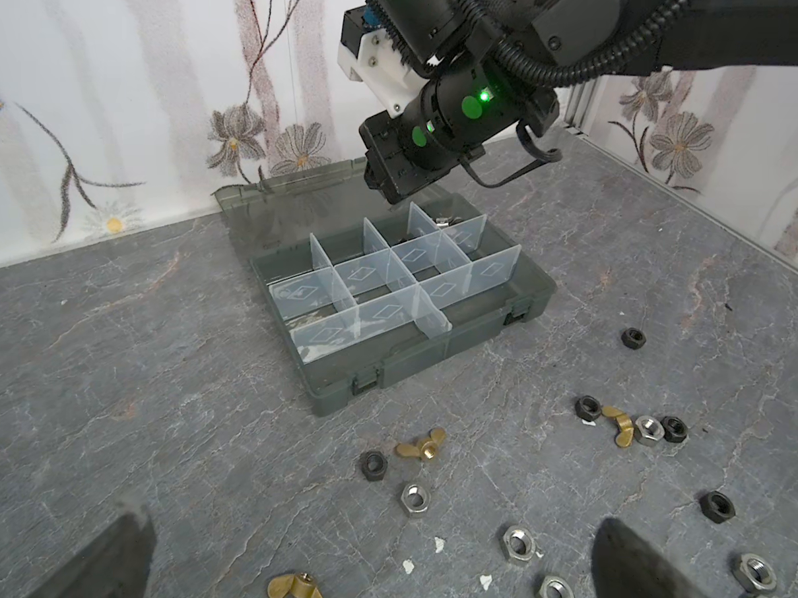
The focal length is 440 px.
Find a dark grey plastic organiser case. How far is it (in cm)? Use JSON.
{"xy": [397, 310], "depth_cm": 49.1}
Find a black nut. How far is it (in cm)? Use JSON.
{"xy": [714, 503], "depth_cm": 38.6}
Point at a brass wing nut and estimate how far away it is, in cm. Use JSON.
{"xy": [296, 585], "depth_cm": 32.0}
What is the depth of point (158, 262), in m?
0.569
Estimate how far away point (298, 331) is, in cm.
43.6
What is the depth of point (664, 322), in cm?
53.1
